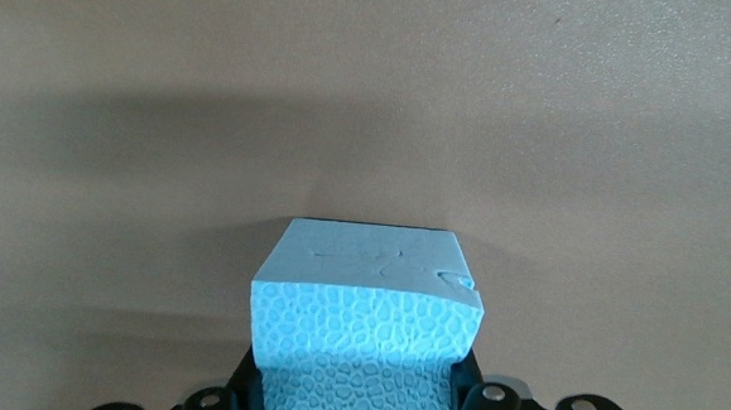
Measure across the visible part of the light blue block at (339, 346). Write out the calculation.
Physical size ≈ 5.7 cm
Endpoints: (254, 346), (471, 346)
Size in the image = 471 - 254 = 217 px
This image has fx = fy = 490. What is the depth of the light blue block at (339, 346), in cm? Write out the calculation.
Depth = focal length * physical size / size in the image = 490 * 5.7 / 217 = 12.9 cm
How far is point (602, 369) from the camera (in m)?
0.195
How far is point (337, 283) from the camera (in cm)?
12.5
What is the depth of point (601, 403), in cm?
10.7
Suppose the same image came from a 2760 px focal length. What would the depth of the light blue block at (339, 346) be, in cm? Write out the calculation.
Depth = focal length * physical size / size in the image = 2760 * 5.7 / 217 = 72.5 cm
